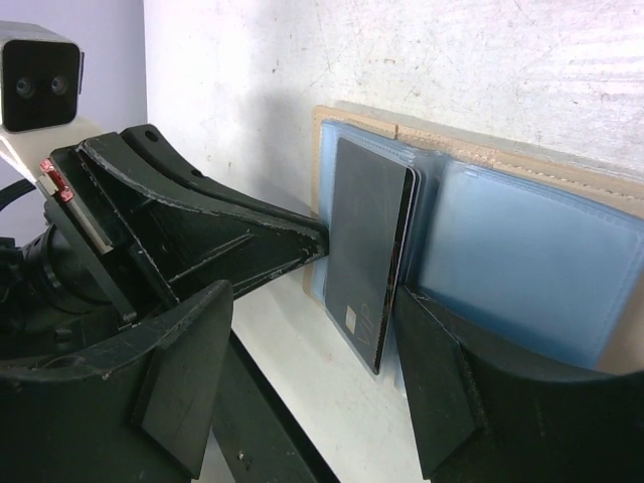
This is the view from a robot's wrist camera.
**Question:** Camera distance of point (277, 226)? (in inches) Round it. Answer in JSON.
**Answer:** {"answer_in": 7}

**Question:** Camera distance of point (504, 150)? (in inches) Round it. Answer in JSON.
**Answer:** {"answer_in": 5}

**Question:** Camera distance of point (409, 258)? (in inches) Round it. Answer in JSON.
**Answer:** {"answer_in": 6}

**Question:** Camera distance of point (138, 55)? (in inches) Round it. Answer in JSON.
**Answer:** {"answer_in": 24}

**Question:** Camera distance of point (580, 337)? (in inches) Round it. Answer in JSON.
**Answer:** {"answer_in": 4}

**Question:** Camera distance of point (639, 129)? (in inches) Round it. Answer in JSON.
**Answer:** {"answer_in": 4}

